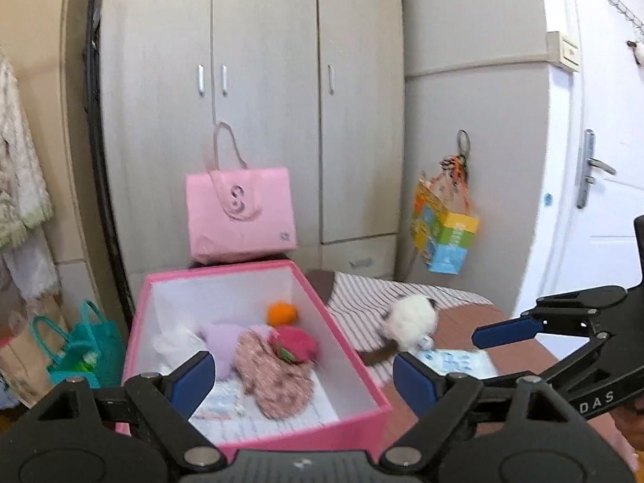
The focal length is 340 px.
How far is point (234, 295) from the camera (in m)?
0.471
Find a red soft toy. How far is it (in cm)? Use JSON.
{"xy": [292, 344], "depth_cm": 39.5}
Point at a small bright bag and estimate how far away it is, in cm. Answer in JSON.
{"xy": [93, 353], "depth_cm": 92.3}
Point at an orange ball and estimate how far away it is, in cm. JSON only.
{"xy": [279, 313], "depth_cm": 47.5}
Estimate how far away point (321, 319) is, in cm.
37.9
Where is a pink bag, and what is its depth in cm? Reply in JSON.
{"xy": [239, 213], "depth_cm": 98.9}
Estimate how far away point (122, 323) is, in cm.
130.6
